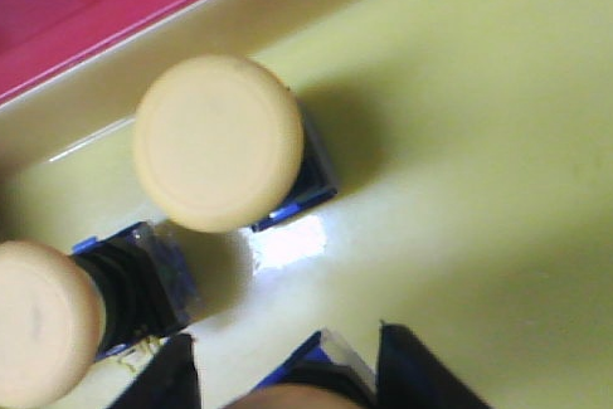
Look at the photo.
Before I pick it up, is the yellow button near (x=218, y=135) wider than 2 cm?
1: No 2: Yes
2: Yes
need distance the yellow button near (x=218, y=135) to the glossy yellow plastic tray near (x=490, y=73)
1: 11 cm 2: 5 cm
1: 11 cm
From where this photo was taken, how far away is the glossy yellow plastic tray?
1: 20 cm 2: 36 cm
1: 20 cm
